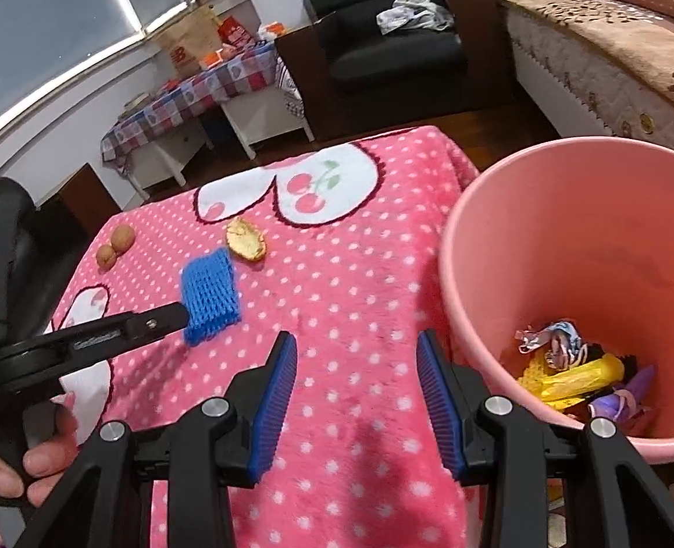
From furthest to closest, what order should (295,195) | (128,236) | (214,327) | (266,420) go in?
(128,236) → (295,195) → (214,327) → (266,420)

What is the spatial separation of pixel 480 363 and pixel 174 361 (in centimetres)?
22.5

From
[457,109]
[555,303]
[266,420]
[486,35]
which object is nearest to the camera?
[266,420]

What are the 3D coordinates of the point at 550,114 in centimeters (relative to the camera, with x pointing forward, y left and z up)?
(88.7, -65.9, 48.7)

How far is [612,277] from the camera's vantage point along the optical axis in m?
0.252

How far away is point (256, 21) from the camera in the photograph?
1.758 meters

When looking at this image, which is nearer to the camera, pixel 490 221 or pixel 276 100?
pixel 490 221

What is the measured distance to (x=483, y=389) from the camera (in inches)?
3.41

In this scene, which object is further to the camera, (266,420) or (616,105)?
(616,105)

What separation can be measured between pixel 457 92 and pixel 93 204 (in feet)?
4.739

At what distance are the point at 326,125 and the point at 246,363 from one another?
56.99 inches

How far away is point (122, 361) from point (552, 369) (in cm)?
38.8

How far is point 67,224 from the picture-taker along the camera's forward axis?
99.3cm

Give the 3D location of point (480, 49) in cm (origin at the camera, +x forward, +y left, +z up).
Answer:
(108.7, -53.7, 85.1)

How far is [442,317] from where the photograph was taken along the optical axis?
0.638ft

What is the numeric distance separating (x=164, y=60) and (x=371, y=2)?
1.651 metres

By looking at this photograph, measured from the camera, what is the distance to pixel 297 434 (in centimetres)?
18.0

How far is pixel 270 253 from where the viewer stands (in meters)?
0.303

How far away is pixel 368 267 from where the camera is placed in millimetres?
242

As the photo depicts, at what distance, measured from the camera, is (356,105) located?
4.542 feet

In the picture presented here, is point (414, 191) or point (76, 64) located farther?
point (76, 64)

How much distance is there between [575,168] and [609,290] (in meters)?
0.129

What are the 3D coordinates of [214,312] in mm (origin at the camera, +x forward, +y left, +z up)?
(259, 93, -30)
